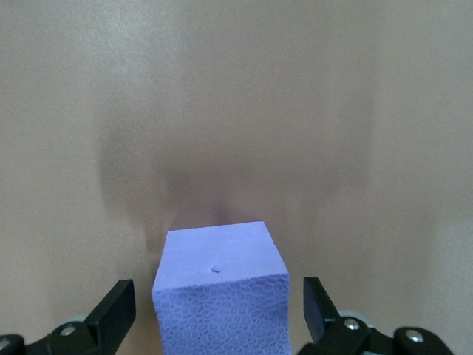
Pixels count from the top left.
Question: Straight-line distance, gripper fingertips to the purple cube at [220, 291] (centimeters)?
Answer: 4.8 cm

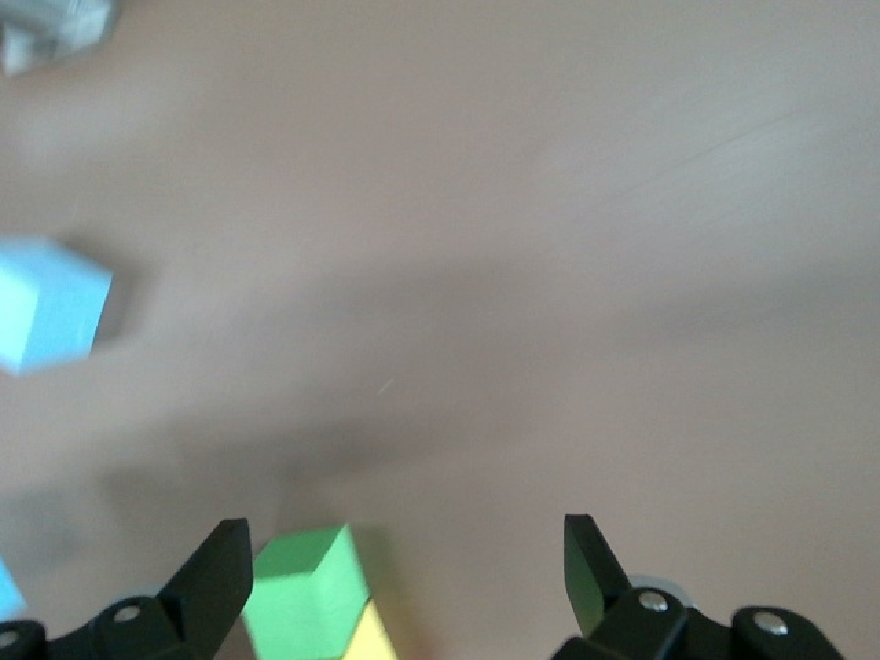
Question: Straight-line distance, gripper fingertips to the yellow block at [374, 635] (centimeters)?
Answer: 28.6 cm

